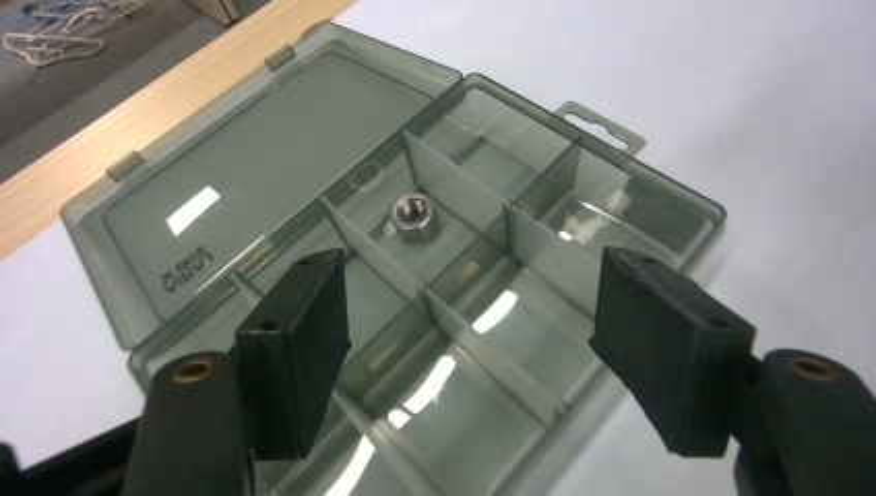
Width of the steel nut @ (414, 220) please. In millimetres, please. It's about 20 mm across.
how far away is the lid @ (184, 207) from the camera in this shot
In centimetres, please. About 24.3 cm.
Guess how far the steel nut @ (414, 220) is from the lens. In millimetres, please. I'd say 222 mm.
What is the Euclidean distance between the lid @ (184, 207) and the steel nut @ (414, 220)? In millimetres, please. 128 mm
